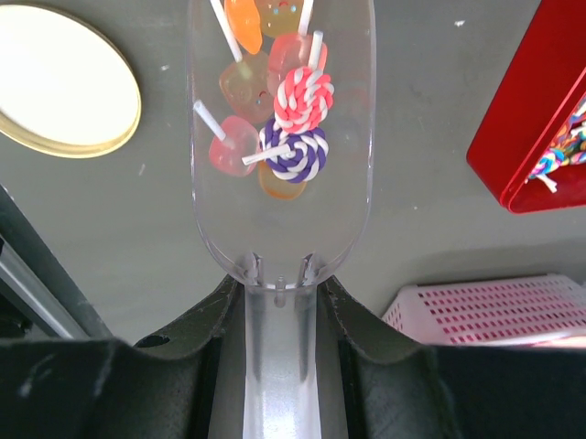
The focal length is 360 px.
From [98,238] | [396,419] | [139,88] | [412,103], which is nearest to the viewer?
[396,419]

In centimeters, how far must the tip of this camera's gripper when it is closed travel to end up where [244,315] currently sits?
4.0

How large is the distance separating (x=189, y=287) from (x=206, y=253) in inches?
2.31

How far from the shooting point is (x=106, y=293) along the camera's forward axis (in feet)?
1.159

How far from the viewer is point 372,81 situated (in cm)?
23.2

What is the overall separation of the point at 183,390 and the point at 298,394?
0.280 feet

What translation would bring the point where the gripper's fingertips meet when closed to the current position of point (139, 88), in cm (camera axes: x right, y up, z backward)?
(-8.6, 9.9, -6.0)

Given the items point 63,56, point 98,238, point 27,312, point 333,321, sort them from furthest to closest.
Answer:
point 27,312
point 98,238
point 63,56
point 333,321

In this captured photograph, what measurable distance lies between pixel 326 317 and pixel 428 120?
223 millimetres

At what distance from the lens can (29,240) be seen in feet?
0.945

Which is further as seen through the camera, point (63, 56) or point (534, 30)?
point (534, 30)

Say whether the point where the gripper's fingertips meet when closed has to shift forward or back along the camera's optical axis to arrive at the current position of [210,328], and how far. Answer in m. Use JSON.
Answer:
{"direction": "back", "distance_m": 0.067}

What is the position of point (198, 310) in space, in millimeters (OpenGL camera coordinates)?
(-25, -23, -94)

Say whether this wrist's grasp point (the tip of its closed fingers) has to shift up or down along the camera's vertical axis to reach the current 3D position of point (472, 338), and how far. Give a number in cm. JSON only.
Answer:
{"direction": "down", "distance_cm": 10.6}

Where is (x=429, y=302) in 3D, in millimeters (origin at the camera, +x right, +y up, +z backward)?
(165, -96, -431)

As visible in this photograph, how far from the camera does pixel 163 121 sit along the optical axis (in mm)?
228

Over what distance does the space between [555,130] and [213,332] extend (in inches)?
9.48

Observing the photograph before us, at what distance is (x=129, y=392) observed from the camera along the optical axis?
1.66 inches

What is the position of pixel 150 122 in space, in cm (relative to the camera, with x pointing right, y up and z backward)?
(-9.0, 6.4, -22.7)

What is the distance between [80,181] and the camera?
249 mm

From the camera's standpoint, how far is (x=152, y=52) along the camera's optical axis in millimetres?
196

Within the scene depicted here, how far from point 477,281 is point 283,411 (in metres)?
0.448

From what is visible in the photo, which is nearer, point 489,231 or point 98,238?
point 98,238

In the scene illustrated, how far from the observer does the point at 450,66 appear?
0.238 m

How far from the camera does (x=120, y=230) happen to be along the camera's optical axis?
0.293 m

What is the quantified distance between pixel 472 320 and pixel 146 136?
0.388 meters

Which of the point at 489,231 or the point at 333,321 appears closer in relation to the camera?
the point at 333,321
